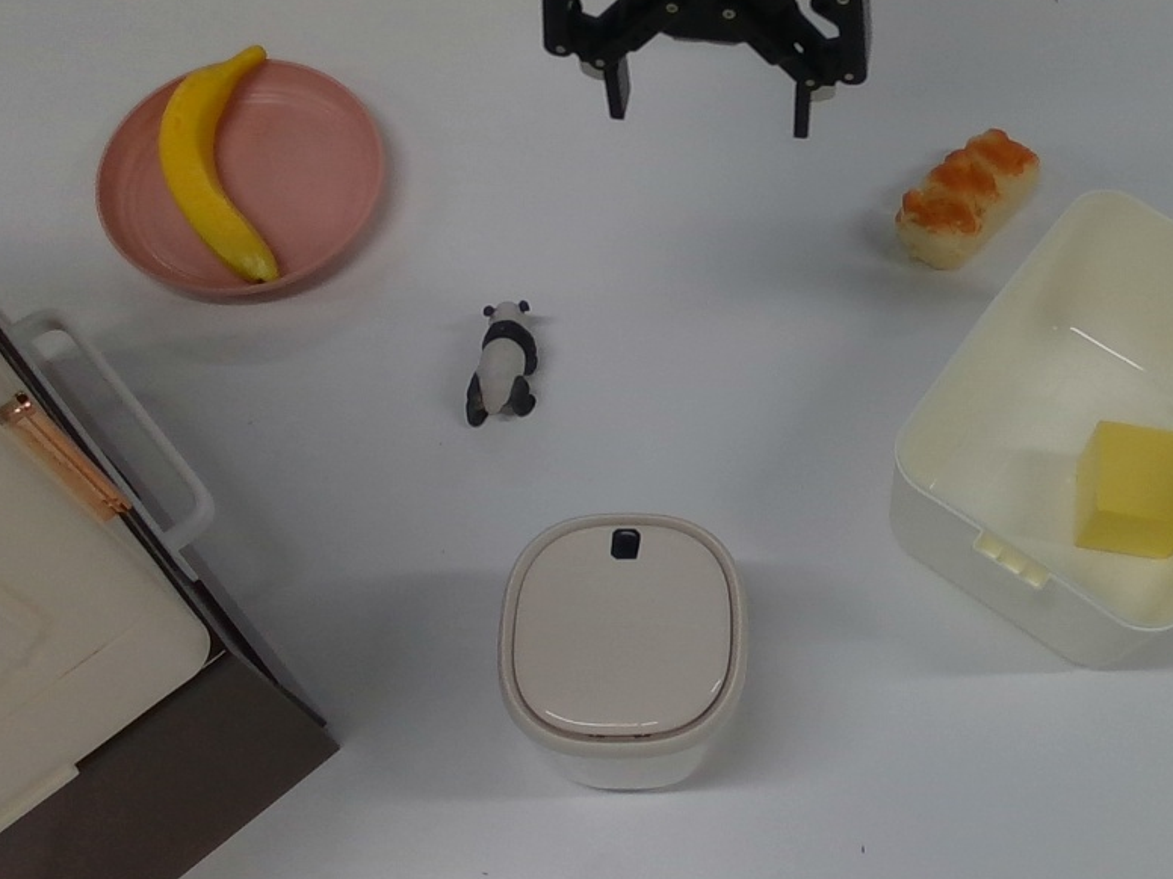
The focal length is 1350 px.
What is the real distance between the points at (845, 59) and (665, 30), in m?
0.083
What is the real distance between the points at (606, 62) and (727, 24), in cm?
7.3
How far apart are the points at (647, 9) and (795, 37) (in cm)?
7.1
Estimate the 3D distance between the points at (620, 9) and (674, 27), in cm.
2.9
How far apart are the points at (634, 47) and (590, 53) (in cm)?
2.7
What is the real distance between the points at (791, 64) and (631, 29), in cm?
7.5
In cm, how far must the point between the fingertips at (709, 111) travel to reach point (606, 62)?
6.4
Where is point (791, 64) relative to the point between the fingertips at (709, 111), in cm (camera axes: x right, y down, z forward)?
4.0, -0.9, -5.5
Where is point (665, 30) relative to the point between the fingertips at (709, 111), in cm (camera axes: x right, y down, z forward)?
-1.8, -2.2, -6.3
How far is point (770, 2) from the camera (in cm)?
58.9
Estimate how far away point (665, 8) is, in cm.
58.9
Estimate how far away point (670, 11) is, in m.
0.590
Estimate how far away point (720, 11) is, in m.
0.586
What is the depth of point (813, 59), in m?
0.628
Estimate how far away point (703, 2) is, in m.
0.594
